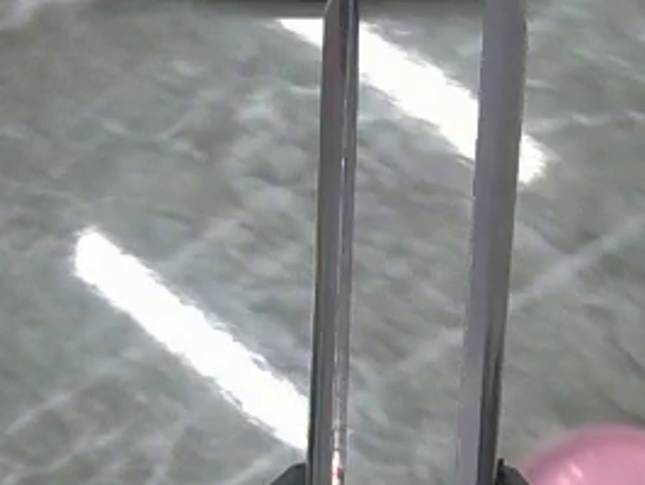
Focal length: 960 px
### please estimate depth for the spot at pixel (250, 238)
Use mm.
about 467 mm

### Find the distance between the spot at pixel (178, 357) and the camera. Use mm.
about 473 mm

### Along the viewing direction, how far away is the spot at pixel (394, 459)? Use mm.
about 436 mm

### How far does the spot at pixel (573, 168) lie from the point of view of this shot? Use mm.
about 423 mm

